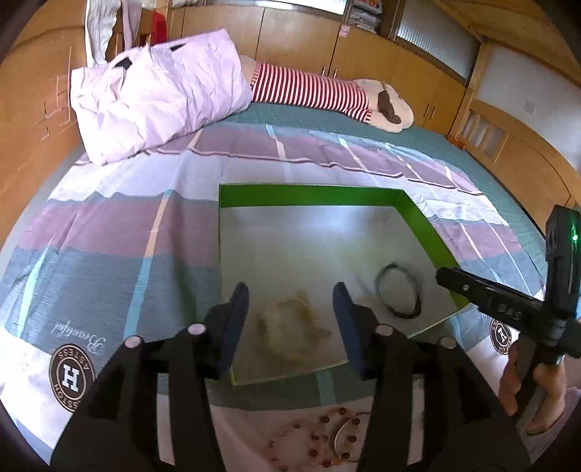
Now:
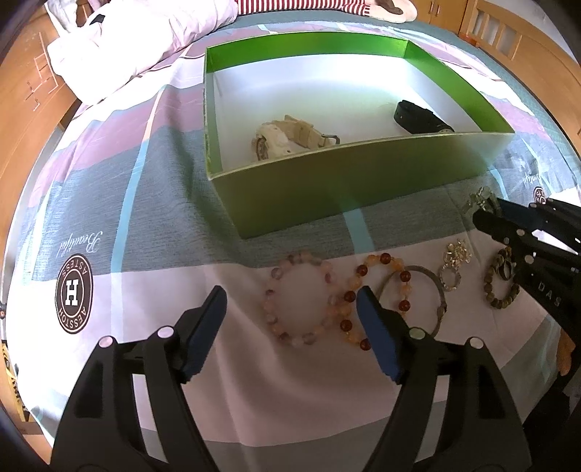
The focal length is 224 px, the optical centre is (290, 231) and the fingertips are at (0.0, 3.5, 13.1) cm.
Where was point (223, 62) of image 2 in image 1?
[233, 201]
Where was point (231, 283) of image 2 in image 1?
[232, 422]
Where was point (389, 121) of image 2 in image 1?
[373, 288]
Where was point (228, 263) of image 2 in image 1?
[230, 408]
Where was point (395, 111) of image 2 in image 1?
[380, 277]
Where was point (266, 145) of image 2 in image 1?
[267, 330]
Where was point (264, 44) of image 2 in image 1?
[274, 191]
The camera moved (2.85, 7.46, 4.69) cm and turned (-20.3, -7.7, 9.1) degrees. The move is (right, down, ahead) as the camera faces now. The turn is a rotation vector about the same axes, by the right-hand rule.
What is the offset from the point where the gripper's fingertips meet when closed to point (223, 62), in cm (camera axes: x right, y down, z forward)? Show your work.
Match in image 1: (233, 201)
Lens distortion: too large to triangulate
Estimated depth ≈ 18.8 cm
Right of the camera ≈ -7.5 cm
Down from the camera ≈ -18.7 cm
From the fingertips = (right, down, depth) - fingertips = (-7.5, -18.7, 18.8) - (0.0, 3.5, 13.1) = (-7.5, -22.2, 5.7) cm
Between the fingers? no
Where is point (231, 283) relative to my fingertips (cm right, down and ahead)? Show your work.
Match in image 1: (232, 422)
Lens distortion: too large to triangulate
Estimated depth ≈ 13.3 cm
Right of the camera ≈ -3.7 cm
Down from the camera ≈ 3.2 cm
From the fingertips = (right, down, depth) - fingertips = (-3.7, 3.2, 13.3) - (0.0, 3.5, 13.1) = (-3.7, -0.3, 0.2) cm
Between the fingers? maybe
